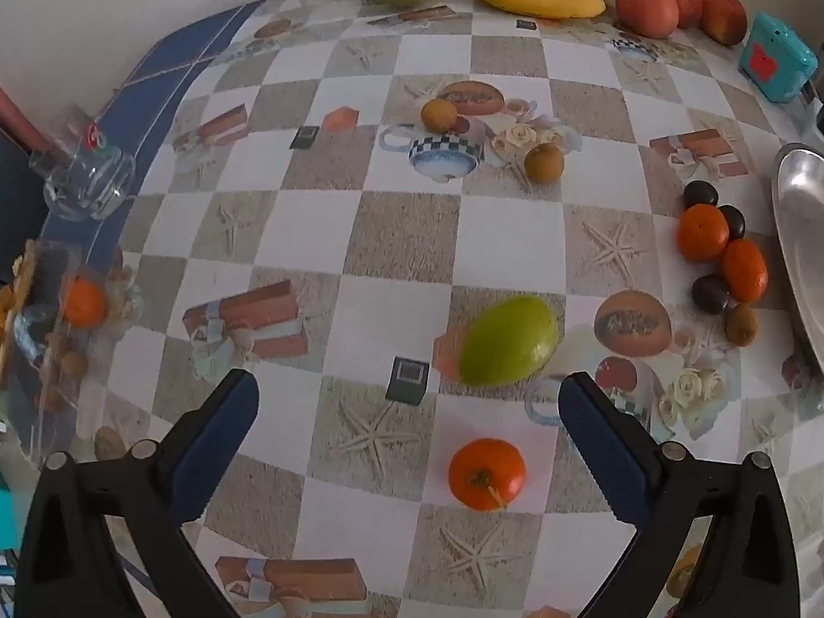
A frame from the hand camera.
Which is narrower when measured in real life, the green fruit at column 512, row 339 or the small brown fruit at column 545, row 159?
The small brown fruit.
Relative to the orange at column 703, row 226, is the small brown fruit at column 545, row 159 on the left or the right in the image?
Left.
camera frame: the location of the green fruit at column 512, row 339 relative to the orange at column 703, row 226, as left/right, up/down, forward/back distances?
Left: 0.133 meters, then down: 0.057 meters, then back: 0.009 meters.
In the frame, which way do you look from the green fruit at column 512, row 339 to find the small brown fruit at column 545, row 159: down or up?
Up.
